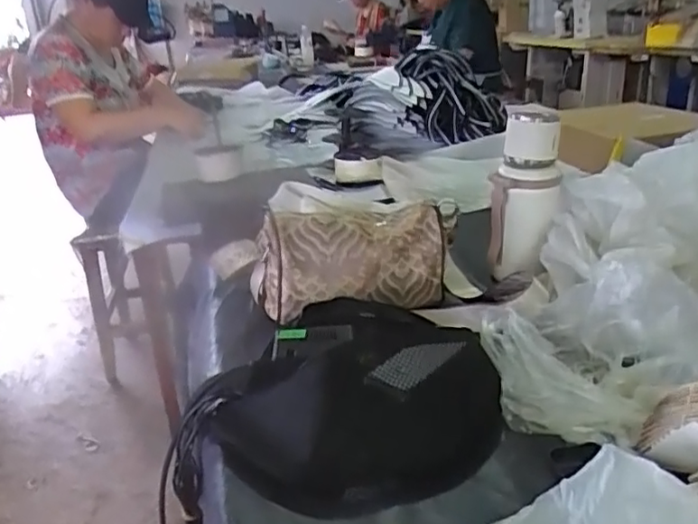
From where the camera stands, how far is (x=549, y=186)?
31.91 inches

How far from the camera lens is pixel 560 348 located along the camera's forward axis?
657mm

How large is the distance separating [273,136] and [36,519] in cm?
112.1

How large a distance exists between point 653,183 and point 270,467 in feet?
1.821

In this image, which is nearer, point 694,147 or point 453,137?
point 694,147

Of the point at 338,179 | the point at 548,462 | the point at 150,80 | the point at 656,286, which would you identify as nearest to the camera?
the point at 548,462

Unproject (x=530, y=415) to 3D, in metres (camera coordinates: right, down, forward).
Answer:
(0.167, 0.141, 0.566)

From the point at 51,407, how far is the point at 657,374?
179.2 cm

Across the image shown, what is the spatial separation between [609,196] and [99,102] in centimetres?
141.1

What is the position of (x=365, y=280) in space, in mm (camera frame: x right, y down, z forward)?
(20, 22, 744)

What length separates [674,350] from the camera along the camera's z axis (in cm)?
56.4

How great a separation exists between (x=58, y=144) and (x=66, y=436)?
83.1 centimetres

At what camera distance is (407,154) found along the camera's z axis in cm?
134.5

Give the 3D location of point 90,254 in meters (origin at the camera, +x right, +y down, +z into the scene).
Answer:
(-0.786, -0.023, 1.873)

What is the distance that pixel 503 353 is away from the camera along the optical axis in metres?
0.615

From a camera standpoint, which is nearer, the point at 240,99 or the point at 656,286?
the point at 656,286

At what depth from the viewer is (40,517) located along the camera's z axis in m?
1.481

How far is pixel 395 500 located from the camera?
1.629ft

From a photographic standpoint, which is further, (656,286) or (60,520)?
(60,520)

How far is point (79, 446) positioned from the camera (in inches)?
65.75

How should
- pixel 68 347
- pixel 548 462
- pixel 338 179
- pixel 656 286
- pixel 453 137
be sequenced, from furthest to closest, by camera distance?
pixel 68 347
pixel 453 137
pixel 338 179
pixel 656 286
pixel 548 462

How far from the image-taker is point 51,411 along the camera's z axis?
1.853 meters

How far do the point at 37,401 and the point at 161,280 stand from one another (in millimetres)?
1154
